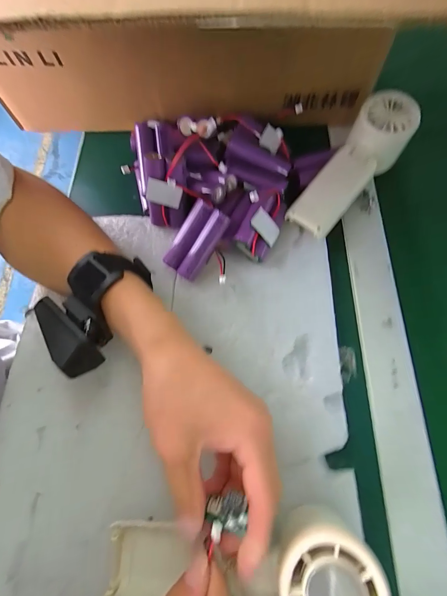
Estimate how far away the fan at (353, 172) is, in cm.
28.9
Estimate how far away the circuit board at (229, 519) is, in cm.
17.6
